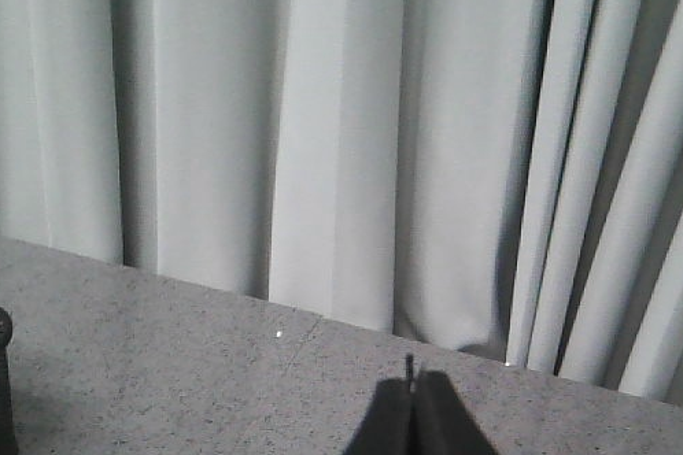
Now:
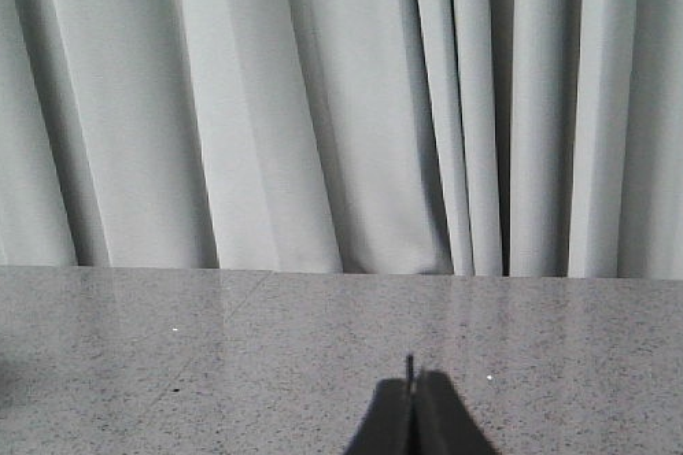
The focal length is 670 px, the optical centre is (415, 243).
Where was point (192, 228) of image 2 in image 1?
[248, 251]
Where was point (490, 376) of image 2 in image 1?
out of view
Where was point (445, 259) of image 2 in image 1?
[499, 343]
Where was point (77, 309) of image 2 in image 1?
[123, 331]
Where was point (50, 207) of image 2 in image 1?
[105, 200]
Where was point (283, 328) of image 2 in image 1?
[334, 406]
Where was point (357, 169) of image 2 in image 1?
[431, 230]
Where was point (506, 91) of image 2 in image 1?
[608, 192]
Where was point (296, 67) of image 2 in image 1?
[396, 123]
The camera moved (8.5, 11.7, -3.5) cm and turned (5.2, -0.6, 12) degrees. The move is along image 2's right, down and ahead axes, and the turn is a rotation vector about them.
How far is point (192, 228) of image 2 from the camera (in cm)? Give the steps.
Match in image 1: (248, 251)
Lens distortion: small
Corrected for the turn = (248, 251) rotated by (-5.2, 0.6, -12) degrees = (266, 346)
Disparity in y = 346 - 228 = 118 px
Pixels from centre = 346 - 243 = 103 px
Depth = (focal length * move down - pixels from centre * move ahead) / disparity = (670 * 11.7 - 103 * (-3.5)) / 118 = (7839 - (-360.5)) / 118 = 8199.5 / 118 = 69.5 cm
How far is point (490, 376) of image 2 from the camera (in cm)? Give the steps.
Match in image 1: out of view, so can't triangulate
Depth by eye: about 47.7 cm
